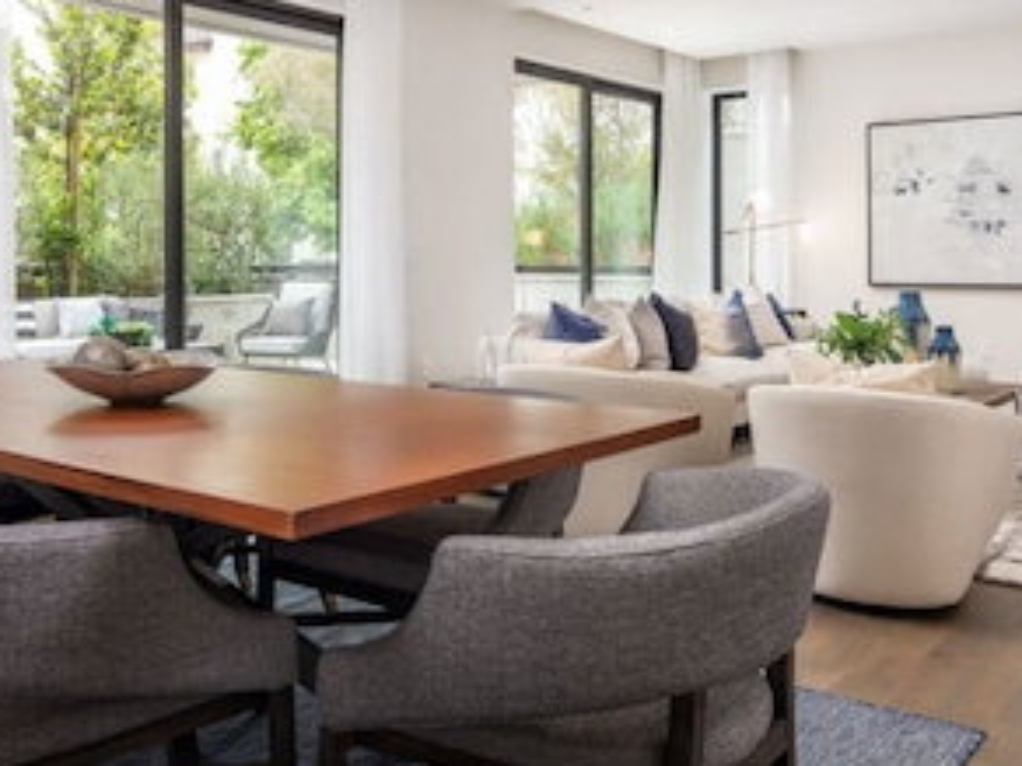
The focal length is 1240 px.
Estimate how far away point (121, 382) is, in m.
2.36
